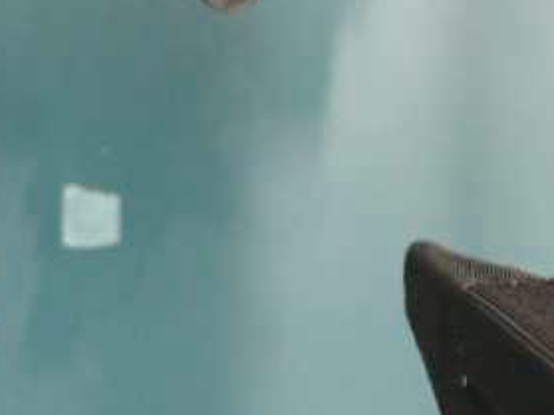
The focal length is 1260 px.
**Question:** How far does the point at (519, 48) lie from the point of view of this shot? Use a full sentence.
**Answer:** Measured from the camera, the point at (519, 48) is 28.0 centimeters away.

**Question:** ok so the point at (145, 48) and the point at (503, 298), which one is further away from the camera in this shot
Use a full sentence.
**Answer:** Between the point at (145, 48) and the point at (503, 298), the object deeper in the scene is the point at (145, 48).

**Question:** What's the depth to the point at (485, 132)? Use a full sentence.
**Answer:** The estimated depth of the point at (485, 132) from the camera is 27.3 centimeters.

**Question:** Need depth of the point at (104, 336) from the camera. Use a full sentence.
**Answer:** The camera's distance to the point at (104, 336) comes out to 25.4 centimeters.

